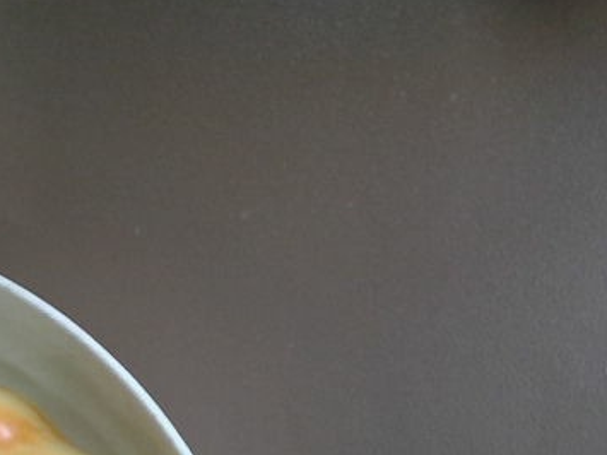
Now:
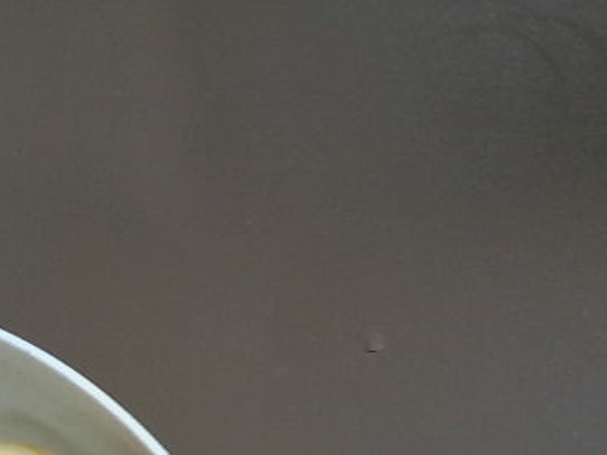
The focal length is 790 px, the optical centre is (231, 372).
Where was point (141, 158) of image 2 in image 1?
out of view
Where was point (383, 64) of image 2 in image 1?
out of view
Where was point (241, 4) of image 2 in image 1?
out of view
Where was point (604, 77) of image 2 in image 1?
out of view
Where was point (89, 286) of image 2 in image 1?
out of view
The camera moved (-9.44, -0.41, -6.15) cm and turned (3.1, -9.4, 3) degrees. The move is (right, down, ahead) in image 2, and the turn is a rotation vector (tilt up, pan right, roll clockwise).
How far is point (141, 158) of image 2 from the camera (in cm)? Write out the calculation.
In image 1: out of view, so can't triangulate
Depth by eye ≈ 27.9 cm
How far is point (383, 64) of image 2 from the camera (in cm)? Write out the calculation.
In image 1: out of view, so can't triangulate
Depth by eye ≈ 25.8 cm
